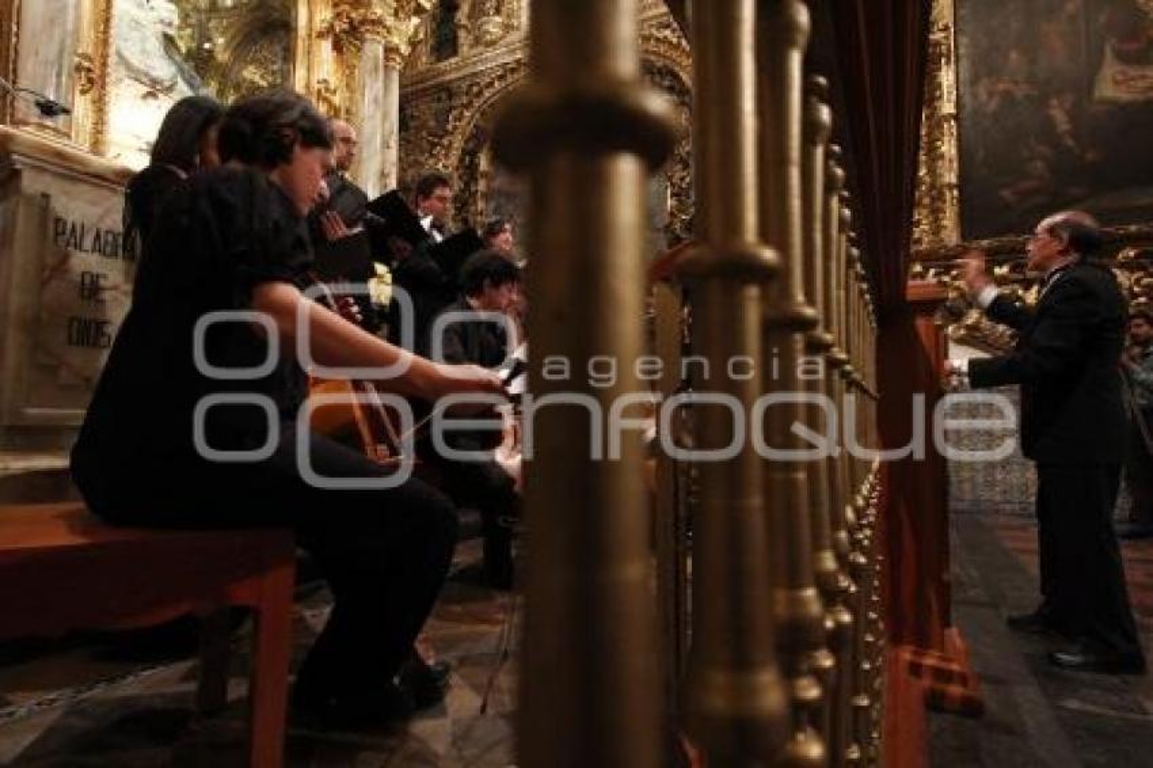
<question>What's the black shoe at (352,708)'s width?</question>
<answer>0.08 m</answer>
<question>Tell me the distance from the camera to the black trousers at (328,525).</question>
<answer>2.00 m</answer>
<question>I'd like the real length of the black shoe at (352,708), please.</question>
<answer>0.29 m</answer>
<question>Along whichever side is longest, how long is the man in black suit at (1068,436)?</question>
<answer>1.45 m</answer>
